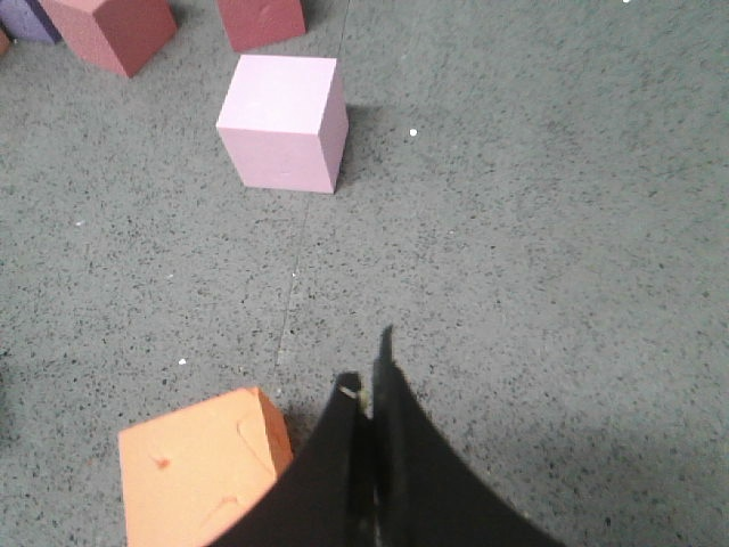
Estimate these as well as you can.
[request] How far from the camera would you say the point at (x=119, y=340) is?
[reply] 0.339 m
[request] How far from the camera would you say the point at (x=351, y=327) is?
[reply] 0.329 m
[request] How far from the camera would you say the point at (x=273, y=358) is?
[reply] 0.324 m
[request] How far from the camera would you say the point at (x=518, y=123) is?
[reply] 0.391 m
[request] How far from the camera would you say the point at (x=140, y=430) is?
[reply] 0.250 m
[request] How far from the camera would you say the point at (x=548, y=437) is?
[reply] 0.291 m
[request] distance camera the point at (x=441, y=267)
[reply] 0.343 m
